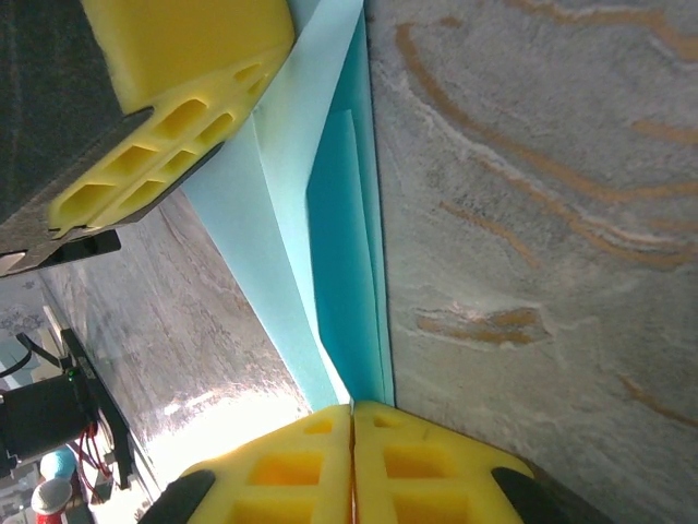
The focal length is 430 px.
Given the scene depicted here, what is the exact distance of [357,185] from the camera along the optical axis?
0.265 ft

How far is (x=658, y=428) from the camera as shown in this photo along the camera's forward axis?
52mm

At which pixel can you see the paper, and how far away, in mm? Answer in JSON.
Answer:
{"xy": [340, 251], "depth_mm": 86}

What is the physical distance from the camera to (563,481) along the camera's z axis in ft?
0.208

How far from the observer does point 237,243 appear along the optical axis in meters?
0.125

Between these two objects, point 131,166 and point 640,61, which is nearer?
point 640,61

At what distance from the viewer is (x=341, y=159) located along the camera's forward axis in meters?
0.082

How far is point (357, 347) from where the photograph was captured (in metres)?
0.088

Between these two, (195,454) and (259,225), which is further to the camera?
(195,454)

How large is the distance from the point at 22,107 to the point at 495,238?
75 mm

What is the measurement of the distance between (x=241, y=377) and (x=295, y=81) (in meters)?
0.098

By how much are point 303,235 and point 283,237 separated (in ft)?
0.036

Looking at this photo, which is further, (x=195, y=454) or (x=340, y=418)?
(x=195, y=454)

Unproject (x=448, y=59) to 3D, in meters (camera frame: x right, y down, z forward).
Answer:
(0.015, -0.031, 0.064)

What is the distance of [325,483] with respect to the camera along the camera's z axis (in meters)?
0.061

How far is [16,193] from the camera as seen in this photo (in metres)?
0.067

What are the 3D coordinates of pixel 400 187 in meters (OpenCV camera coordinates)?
(0.009, -0.013, 0.076)

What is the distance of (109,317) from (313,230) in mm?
262
